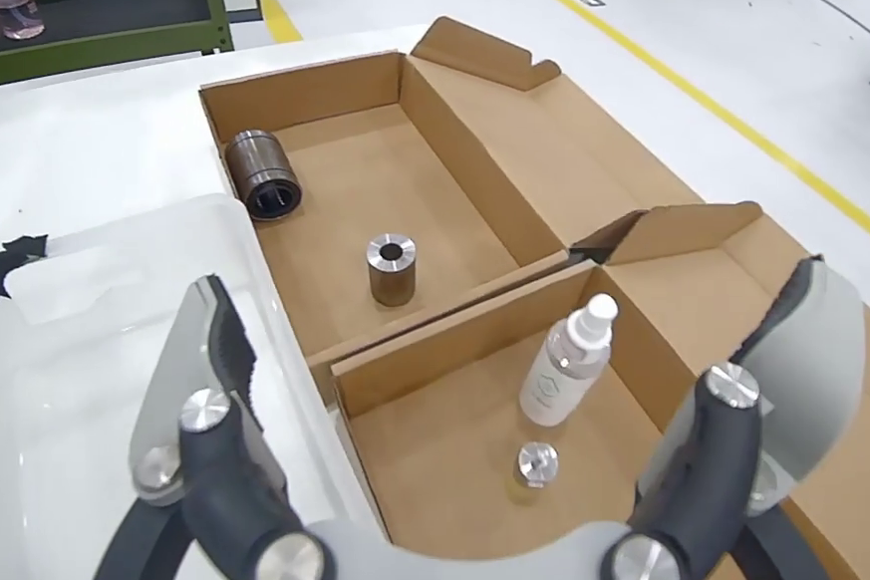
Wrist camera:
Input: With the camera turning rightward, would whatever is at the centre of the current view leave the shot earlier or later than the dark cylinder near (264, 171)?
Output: later
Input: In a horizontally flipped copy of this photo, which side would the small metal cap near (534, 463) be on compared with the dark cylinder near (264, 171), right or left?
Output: left
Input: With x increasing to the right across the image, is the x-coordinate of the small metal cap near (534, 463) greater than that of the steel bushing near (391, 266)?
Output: yes
